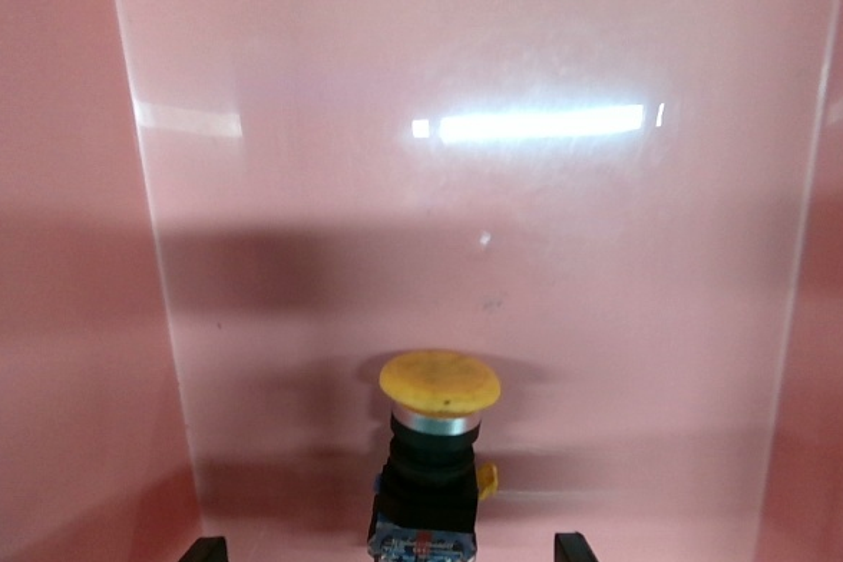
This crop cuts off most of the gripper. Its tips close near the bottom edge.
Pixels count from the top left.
The button at (433, 465) or the pink tray at (83, 360): which one is nearer the fingertips?
Answer: the button
